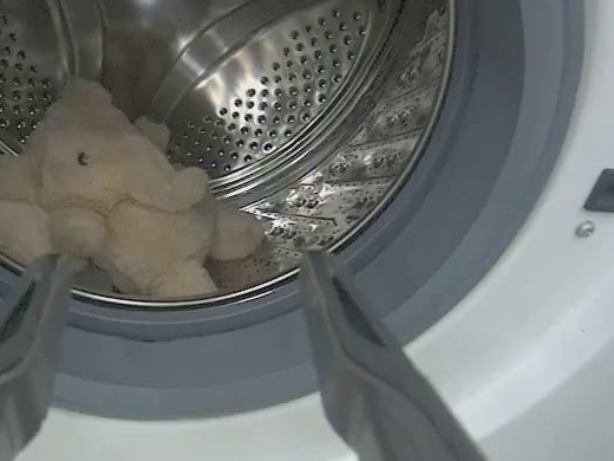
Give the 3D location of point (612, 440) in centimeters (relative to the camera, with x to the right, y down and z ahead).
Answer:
(18.5, 13.0, 39.6)

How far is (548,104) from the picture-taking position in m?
0.266

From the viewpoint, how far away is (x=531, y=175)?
0.939 feet

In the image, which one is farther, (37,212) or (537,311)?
(37,212)

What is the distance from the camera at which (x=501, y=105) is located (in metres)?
0.278

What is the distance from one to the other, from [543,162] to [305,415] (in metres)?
0.189

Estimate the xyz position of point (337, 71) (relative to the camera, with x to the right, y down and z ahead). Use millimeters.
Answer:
(28, -174, 648)

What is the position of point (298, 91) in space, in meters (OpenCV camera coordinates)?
(-0.014, -0.153, 0.647)

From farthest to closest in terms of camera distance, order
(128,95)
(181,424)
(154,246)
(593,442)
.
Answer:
1. (128,95)
2. (154,246)
3. (593,442)
4. (181,424)

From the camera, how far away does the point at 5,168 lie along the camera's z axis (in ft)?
1.456

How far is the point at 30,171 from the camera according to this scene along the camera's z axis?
17.69 inches

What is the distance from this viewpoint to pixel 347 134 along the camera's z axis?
66.1 cm

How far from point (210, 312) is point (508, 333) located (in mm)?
175

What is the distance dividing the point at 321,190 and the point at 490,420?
0.321 m

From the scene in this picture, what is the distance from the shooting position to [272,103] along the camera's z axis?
0.643 metres

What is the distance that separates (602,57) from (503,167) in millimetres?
58

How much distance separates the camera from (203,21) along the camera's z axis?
0.578 m

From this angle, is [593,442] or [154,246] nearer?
[593,442]

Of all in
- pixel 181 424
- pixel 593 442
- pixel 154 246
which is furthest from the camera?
pixel 154 246

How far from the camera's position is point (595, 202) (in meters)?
0.307

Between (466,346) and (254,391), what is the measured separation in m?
0.122

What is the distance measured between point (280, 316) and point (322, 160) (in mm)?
320

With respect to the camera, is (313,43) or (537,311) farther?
(313,43)
